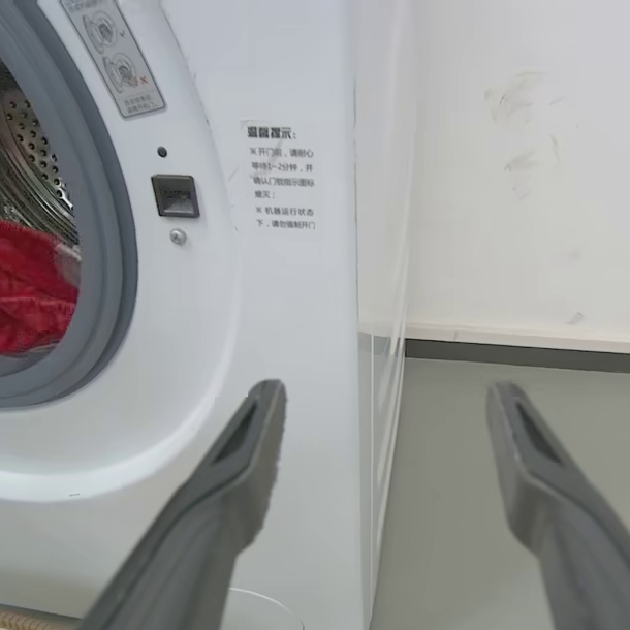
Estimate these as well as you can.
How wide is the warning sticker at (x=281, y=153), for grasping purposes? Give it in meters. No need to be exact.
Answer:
Approximately 0.03 m.
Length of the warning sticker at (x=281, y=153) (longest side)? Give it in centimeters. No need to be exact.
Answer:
About 5 cm.
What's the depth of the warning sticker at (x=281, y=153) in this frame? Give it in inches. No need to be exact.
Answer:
Roughly 9 in from the viewpoint.
